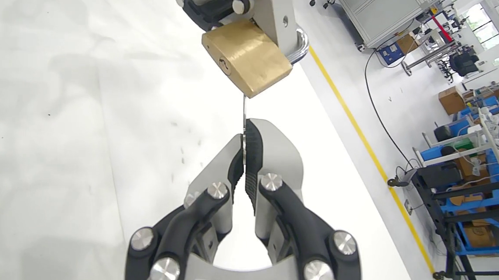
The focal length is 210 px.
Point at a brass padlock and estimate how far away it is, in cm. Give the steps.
Location: (240, 48)
Edges: (223, 71), (268, 37)
Span in pixels = √((268 - 223)² + (71 - 37)²) = 56 px
Actual span ≈ 3.3 cm
Distance = focal length · actual span / span in pixels = 210 · 3.3 / 56 = 12.4 cm
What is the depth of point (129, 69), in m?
0.271
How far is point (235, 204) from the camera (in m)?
0.273
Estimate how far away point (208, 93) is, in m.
0.316
